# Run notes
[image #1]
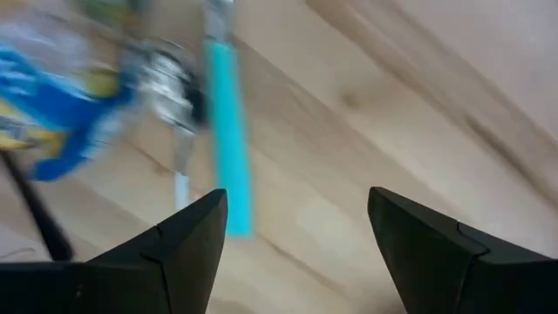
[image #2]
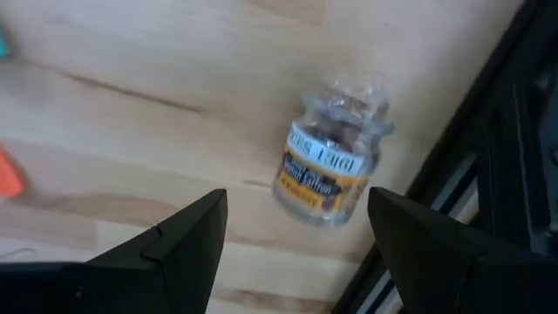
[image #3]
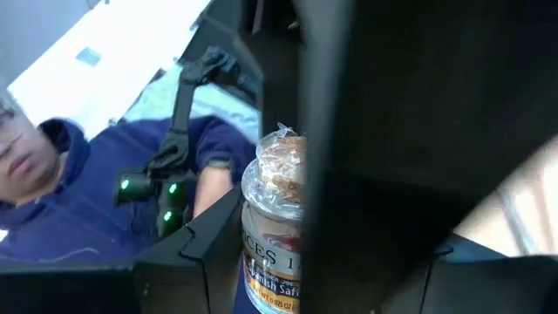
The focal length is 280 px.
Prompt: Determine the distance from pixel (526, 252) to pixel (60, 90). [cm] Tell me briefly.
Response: About 198.7 cm.

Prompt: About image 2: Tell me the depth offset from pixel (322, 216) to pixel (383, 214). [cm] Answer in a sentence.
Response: That's about -3.3 cm.

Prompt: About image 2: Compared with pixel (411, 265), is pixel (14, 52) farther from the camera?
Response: yes

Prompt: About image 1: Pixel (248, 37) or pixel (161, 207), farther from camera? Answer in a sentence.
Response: The farther one is pixel (161, 207).

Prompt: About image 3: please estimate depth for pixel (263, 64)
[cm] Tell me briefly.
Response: Depth: 12.8 cm.

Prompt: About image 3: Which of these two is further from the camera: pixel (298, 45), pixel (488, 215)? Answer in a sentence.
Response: It's pixel (488, 215).

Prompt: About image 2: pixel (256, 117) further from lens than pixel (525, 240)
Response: yes

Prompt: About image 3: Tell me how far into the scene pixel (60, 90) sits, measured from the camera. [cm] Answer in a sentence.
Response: The depth is 155.9 cm.

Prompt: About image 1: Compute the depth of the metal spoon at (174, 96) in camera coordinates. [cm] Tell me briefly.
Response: Looks like 14.4 cm.

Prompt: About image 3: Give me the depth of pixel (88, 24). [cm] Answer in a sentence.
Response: It's about 168.9 cm away.

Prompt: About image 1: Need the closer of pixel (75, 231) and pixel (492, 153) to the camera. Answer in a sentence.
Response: Pixel (492, 153) is in front.

